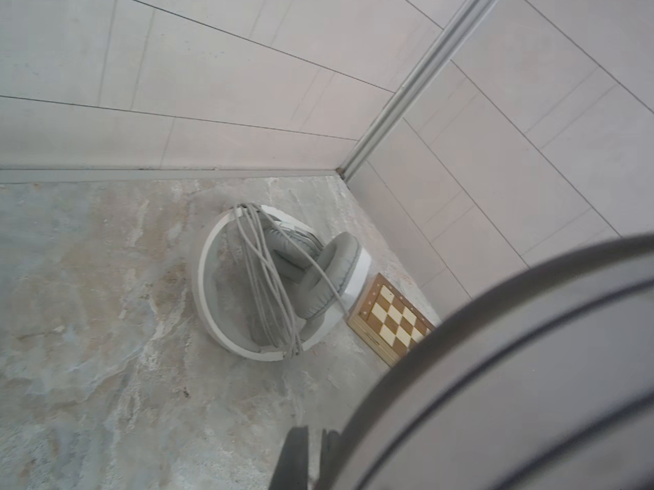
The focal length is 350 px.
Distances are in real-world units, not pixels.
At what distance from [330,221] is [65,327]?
0.46 metres

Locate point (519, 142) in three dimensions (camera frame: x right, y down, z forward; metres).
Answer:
(0.344, -0.174, 0.646)

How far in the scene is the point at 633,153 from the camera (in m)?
0.56

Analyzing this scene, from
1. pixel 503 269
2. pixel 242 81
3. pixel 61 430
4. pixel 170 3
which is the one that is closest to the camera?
pixel 61 430

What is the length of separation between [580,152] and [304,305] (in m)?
0.53

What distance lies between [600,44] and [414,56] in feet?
0.94

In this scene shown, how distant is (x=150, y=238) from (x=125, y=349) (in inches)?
5.39

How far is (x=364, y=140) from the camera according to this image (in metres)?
0.81

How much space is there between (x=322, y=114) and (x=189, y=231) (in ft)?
1.11

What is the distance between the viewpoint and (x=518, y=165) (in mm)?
653

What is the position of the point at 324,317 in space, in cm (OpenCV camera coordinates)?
(-0.5, 8.1, 40.8)

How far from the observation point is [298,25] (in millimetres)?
470

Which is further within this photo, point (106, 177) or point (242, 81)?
point (242, 81)

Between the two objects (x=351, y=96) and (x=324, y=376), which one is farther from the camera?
(x=351, y=96)

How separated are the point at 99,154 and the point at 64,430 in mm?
318

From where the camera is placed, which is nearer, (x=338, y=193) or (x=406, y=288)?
(x=406, y=288)

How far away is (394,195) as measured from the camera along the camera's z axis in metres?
0.81

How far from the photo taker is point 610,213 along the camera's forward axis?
584 millimetres

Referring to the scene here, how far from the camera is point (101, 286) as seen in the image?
0.35 meters

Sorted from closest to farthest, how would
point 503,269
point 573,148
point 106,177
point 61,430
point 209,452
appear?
point 61,430 < point 209,452 < point 106,177 < point 573,148 < point 503,269

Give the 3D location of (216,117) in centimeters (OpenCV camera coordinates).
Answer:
(-16.9, -17.9, 51.0)

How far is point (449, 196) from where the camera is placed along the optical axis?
2.420ft

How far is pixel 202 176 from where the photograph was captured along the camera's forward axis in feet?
1.76
